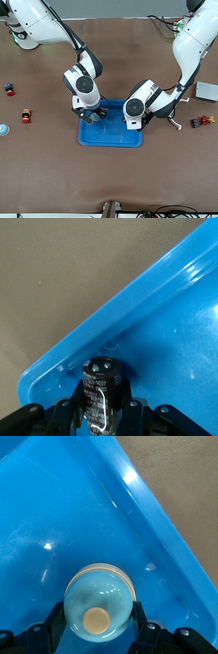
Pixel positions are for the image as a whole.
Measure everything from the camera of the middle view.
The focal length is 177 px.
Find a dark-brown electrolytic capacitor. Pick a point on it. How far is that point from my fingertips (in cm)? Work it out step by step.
Where the fingertips would meet: pixel (103, 396), depth ≈ 16.4 cm
Dark-brown electrolytic capacitor: pixel (100, 377), depth ≈ 12.2 cm
Forward = object depth - fingertip depth = 12.2 - 16.4 = -4.2 cm
Right of the fingertips ≈ 0.0 cm
Down from the fingertips ≈ -2.9 cm
Straight-line distance = √(forward² + right² + down²) = √((-4.2)² + 0.0² + (-2.9)²) = 5.1 cm
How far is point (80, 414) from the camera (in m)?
0.129
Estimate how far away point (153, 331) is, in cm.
13.4
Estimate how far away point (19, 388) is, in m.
0.148
